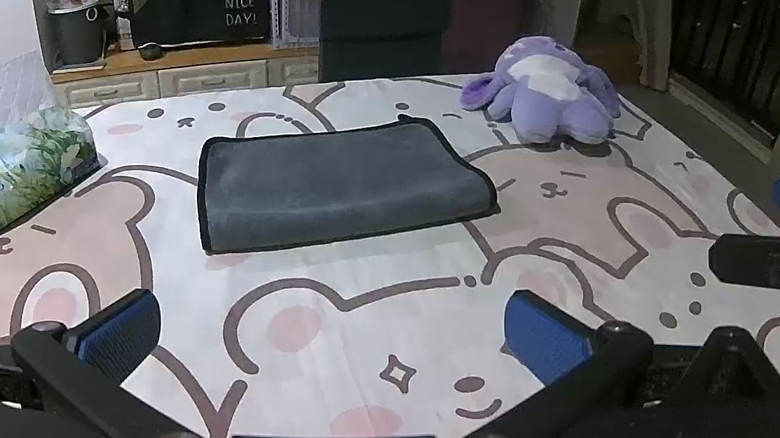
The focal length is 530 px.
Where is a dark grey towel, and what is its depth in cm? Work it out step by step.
Pixel: (340, 183)
Opposite edges: (197, 199), (477, 167)
Span in the image = sqrt((477 - 197)^2 + (199 - 167)^2) = 282 px
True span: about 30.2 cm
Depth = focal length * true span / span in the image = 530 * 30.2 / 282 = 56.8 cm
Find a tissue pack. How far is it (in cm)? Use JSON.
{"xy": [11, 158], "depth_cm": 47.9}
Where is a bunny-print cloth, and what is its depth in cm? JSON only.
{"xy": [334, 333], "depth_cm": 40.7}
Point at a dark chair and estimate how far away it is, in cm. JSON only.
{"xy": [383, 12], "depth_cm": 137.6}
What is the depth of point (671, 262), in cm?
46.8
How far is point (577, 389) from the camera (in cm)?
7.2
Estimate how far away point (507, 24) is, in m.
2.163
